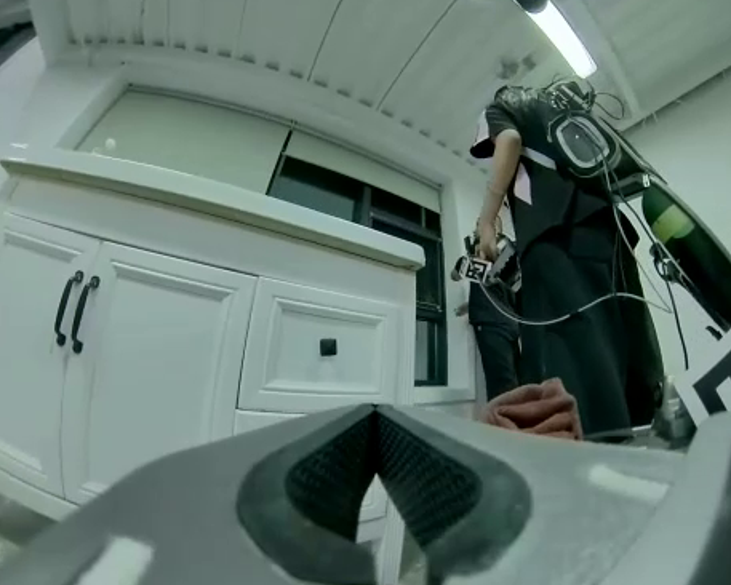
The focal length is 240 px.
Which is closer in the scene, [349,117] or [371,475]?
[371,475]

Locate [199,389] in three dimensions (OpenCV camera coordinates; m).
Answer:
(-0.261, 0.154, 0.324)

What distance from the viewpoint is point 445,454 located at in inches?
2.59

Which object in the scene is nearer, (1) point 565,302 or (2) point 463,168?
(1) point 565,302

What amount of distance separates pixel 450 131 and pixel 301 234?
104.21 inches

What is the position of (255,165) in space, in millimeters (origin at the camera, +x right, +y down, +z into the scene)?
(-913, -1042, 1738)

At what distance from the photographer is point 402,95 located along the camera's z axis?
1.903m

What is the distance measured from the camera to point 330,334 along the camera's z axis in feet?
1.462

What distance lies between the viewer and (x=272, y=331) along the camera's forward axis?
0.394 m

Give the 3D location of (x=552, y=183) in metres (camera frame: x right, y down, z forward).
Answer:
(0.455, -0.263, 0.464)

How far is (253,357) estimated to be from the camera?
0.371m

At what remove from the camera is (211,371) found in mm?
340

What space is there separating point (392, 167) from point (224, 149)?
1.671 m

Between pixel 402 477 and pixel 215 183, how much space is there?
0.489m

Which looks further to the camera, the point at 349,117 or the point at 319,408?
the point at 349,117

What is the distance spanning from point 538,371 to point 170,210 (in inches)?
30.66

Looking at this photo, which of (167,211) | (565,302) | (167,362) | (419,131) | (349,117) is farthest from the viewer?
(419,131)

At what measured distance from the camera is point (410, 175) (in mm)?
2521

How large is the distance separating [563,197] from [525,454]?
2.002ft

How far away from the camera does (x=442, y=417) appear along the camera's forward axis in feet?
0.311

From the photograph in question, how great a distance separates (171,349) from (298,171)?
1.994m

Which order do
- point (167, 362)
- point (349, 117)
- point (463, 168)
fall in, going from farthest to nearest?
point (463, 168) > point (349, 117) > point (167, 362)

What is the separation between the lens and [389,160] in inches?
93.76
